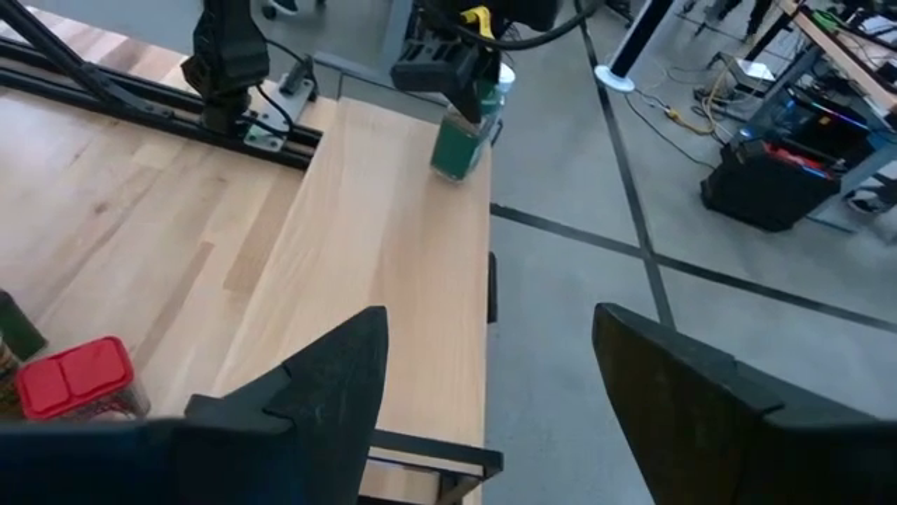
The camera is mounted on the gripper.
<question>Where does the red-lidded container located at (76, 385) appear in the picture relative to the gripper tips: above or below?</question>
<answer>In the picture, the red-lidded container located at (76, 385) is below the gripper tips.</answer>
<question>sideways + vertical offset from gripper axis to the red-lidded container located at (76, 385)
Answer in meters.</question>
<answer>Move the gripper 0.291 m to the left and 0.159 m down.</answer>
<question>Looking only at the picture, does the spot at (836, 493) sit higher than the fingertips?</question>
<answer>No.</answer>
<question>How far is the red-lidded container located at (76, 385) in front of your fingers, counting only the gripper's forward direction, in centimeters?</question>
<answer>18.7 cm from the fingertips.</answer>
